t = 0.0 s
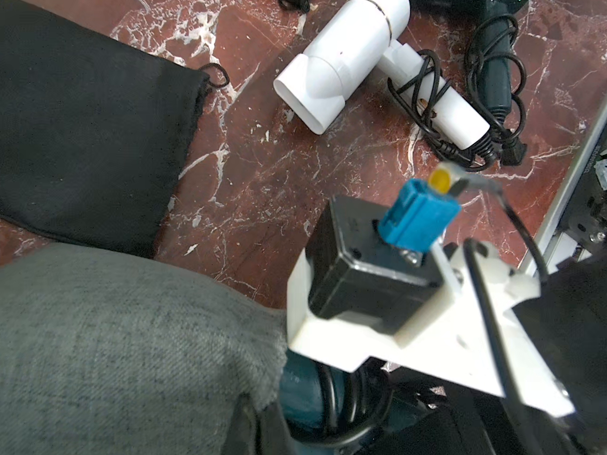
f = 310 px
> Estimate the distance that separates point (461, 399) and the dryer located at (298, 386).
Straight line: 6.3 centimeters.
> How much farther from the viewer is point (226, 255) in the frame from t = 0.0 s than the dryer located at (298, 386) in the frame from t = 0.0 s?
It's 16.6 centimeters farther away.
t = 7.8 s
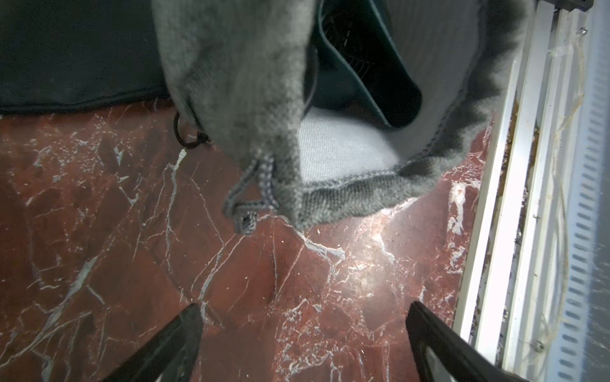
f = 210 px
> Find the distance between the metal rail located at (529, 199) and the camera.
Roughly 23.5 centimeters from the viewpoint.
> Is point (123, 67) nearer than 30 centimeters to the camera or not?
yes
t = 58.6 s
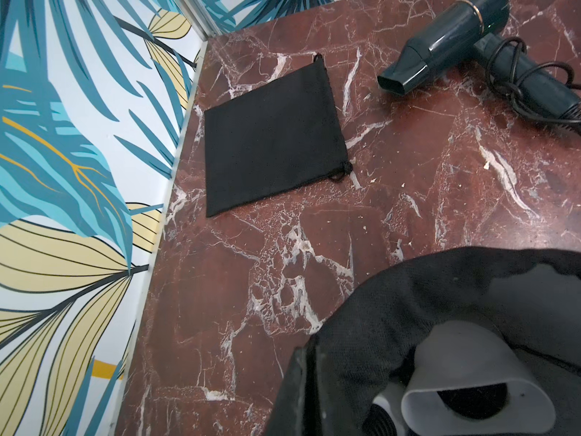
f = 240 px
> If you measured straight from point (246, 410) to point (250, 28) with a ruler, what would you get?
65.2 centimeters or so.
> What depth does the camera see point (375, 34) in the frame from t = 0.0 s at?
It's 33.0 centimeters away.
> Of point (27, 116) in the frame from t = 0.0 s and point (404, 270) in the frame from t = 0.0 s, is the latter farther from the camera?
no
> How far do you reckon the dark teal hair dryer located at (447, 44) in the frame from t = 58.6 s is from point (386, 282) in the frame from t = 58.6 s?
33.0 centimeters or so.
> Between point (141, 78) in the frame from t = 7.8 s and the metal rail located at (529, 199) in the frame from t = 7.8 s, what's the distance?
It comes to 41.8 centimeters.
